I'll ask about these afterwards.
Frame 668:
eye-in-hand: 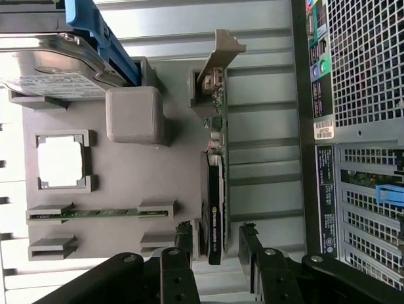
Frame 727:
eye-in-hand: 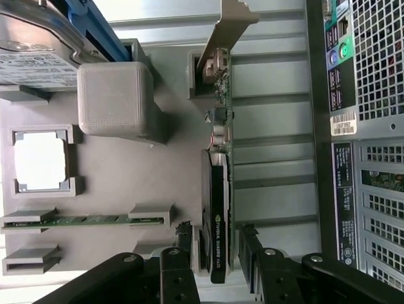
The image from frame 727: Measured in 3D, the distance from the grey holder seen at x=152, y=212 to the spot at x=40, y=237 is 11.6cm.
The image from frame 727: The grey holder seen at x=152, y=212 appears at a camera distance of 22.0cm.
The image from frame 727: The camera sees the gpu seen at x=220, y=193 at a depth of 16.8cm.
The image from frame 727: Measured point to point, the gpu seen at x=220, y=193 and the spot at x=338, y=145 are 13.4cm apart.
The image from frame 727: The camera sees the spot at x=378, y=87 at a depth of 17.4cm.
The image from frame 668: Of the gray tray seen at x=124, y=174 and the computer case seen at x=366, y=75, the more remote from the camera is the gray tray.
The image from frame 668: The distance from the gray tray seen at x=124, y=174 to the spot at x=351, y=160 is 22.6cm.
